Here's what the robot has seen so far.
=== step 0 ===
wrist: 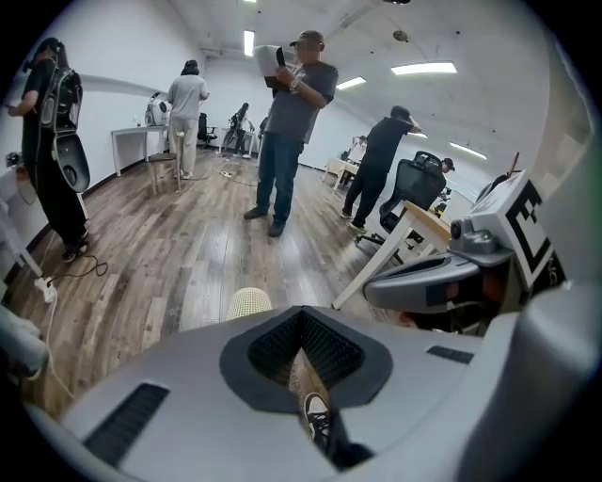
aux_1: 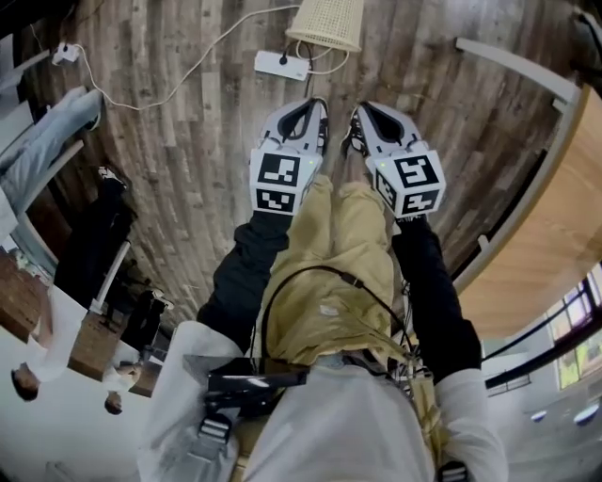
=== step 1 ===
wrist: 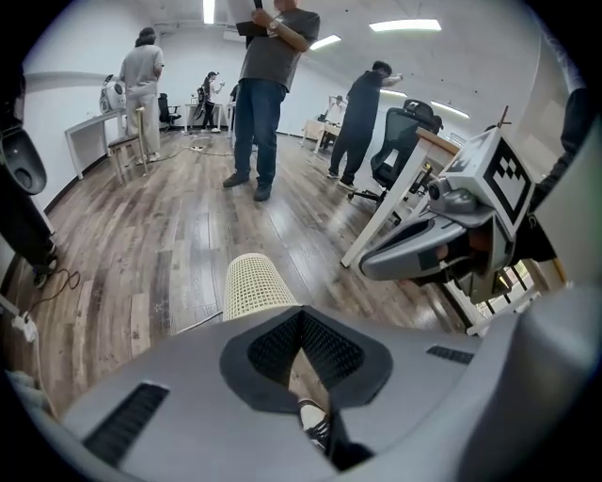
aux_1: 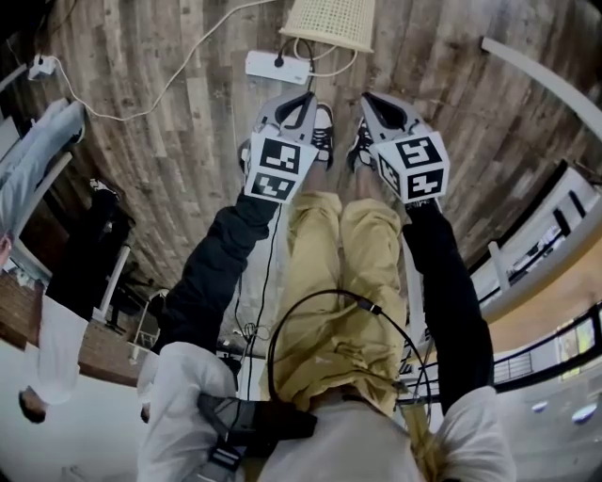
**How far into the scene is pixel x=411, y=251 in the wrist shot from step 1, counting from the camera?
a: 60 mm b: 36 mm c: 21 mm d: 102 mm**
d

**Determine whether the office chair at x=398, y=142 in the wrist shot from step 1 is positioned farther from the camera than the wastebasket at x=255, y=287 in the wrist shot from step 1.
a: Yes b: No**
a

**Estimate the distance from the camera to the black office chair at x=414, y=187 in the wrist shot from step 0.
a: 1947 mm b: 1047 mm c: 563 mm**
b

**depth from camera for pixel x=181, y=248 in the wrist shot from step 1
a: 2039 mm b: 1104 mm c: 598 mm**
c

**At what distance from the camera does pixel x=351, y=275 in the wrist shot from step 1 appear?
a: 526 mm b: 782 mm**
b

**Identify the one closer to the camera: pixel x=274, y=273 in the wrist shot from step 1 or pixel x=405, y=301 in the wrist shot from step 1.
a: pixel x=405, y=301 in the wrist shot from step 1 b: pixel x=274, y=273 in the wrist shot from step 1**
b

